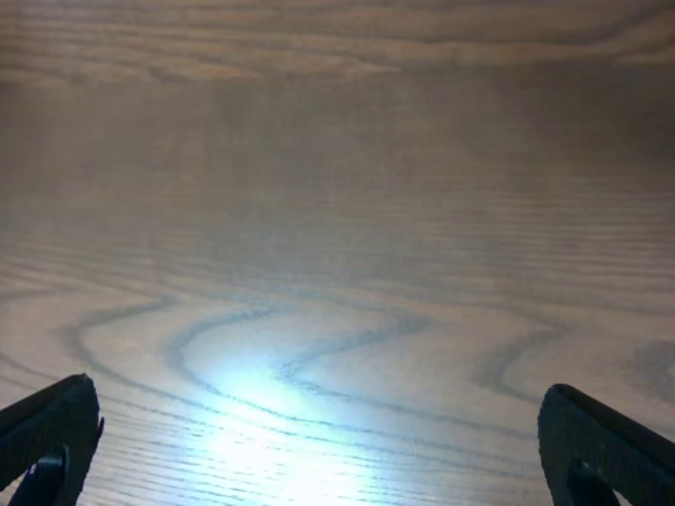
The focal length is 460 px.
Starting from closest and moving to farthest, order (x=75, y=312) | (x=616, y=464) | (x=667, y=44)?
(x=616, y=464)
(x=667, y=44)
(x=75, y=312)

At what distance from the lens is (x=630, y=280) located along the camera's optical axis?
0.297m

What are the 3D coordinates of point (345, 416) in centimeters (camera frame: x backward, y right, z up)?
(-32.6, 0.5, -11.7)

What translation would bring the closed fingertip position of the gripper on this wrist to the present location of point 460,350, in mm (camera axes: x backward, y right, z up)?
(-219, 88, -32)

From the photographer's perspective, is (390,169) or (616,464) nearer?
(616,464)

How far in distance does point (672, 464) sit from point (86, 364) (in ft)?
1.313

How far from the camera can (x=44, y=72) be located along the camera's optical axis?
0.392 m

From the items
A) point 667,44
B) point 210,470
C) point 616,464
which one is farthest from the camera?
point 210,470

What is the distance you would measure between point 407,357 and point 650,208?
18.3 cm

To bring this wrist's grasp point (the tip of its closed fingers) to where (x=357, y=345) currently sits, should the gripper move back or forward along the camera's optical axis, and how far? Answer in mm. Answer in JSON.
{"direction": "forward", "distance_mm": 232}

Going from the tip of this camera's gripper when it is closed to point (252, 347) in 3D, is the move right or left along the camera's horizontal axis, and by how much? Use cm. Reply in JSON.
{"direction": "left", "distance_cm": 5.9}

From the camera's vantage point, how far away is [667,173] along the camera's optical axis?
29.7 centimetres

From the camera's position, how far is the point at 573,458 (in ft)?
0.271

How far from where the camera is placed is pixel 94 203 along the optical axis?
0.374 metres

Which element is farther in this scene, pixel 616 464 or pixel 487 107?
pixel 487 107

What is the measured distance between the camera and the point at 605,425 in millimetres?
76

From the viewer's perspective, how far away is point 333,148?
0.339 metres

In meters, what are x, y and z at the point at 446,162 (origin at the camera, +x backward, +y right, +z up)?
(-0.323, 0.076, 0.063)

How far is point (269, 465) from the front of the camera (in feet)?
1.095

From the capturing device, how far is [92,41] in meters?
0.384

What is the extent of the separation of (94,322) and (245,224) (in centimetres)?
15.4

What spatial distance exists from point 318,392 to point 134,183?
8.84 inches

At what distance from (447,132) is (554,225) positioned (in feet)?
0.312

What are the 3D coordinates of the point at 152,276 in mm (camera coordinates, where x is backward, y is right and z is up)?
(-360, -149, -19)

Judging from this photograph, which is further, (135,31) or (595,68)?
(135,31)

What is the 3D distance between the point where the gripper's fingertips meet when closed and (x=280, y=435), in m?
0.262
